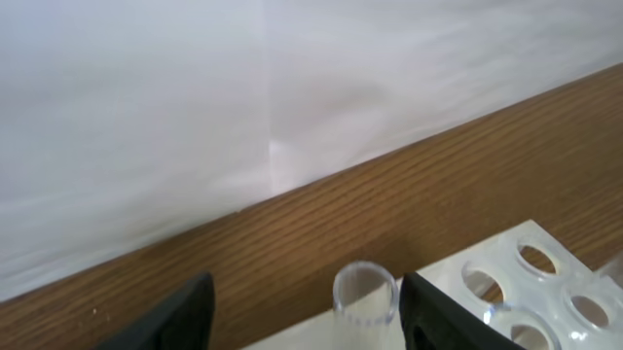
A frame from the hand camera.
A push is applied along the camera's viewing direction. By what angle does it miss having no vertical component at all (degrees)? Approximately 43°
